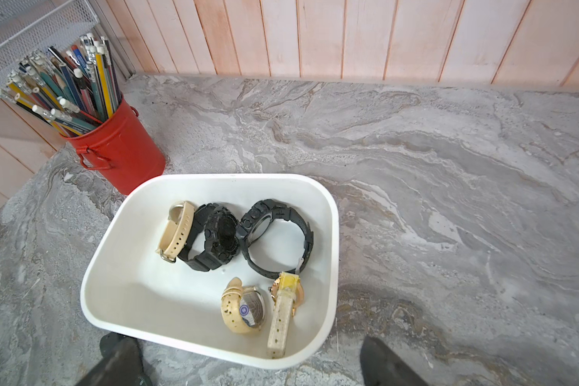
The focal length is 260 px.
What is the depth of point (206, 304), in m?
0.286
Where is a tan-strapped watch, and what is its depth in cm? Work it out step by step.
Location: (173, 239)
Opposite edges: (166, 261), (185, 201)
Size in pixels = sqrt((185 - 166)^2 + (261 - 201)^2) = 63 px
Physical size: about 7.6 cm
Distance from the camera = focal length * physical size / size in pixels = 260 * 7.6 / 63 = 31.4 cm
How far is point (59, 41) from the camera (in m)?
0.484
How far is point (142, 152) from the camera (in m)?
0.389
